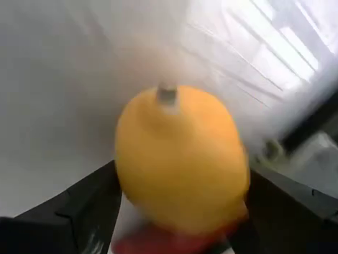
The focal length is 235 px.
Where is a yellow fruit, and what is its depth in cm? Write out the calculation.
Pixel: (182, 158)
Edge pixels: (176, 98), (187, 233)
Apparent size = sqrt((187 - 176)^2 + (233 - 98)^2) = 135 px
Real size: about 4.9 cm
Distance = focal length * real size / apparent size = 235 * 4.9 / 135 = 8.5 cm
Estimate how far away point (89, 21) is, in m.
0.081
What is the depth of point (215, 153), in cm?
7.8
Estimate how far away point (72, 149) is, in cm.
11.5
